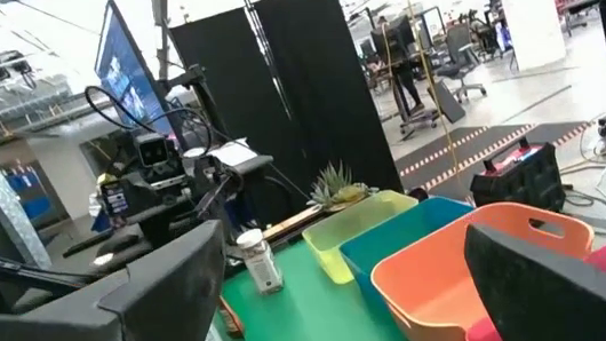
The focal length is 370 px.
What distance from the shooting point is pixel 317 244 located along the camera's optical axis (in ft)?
2.199

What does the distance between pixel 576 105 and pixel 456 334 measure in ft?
13.388

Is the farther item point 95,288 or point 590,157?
point 590,157

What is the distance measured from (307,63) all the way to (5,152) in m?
4.245

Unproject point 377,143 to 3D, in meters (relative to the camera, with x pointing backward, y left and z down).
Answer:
(-2.450, -0.500, -0.178)

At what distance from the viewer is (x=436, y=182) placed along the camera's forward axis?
301.7 cm

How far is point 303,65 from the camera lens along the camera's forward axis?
2346 mm

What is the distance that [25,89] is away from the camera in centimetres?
448.3

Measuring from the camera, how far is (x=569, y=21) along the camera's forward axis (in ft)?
17.700

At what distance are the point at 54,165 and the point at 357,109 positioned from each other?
13.766ft

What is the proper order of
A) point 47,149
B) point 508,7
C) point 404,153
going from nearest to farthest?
point 404,153 → point 47,149 → point 508,7

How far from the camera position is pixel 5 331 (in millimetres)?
39

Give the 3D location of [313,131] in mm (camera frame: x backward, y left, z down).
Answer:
(-2477, -75, -262)

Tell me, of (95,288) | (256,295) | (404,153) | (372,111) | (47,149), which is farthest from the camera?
(47,149)

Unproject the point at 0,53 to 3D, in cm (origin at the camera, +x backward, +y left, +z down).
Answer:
(-429.9, 344.6, -133.5)

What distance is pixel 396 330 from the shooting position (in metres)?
0.436

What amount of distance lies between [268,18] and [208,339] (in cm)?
212.1

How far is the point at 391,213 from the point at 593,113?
337.5 cm

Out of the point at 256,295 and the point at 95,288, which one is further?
the point at 256,295

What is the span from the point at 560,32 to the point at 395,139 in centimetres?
287.7

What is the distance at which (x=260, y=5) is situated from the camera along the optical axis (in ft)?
7.440

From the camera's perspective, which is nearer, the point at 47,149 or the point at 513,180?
the point at 513,180

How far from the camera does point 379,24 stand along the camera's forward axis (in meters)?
4.841
